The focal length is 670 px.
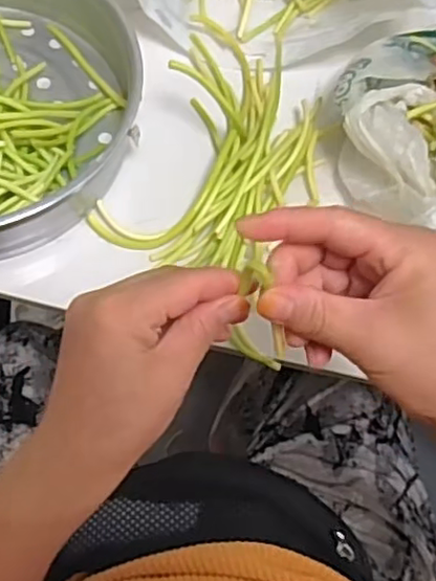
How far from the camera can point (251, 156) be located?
489mm

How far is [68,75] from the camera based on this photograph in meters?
0.548

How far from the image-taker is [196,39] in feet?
1.845

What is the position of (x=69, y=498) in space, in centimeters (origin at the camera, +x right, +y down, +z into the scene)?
(-6.6, 9.2, 29.1)

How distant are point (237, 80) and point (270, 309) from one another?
1.079 ft

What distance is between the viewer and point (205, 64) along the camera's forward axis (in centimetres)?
55.5

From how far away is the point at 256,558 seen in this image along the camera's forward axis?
0.389 metres

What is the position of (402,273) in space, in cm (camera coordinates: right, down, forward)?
(7.8, -0.7, 29.2)

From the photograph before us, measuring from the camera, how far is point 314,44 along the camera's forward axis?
572 millimetres

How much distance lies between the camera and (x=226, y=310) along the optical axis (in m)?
0.321

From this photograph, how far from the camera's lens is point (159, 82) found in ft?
1.791

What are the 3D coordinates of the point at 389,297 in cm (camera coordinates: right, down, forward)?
(7.3, 0.3, 29.5)

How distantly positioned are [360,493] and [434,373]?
1.049ft

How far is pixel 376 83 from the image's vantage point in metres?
0.526

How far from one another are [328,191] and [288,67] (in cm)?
13.1
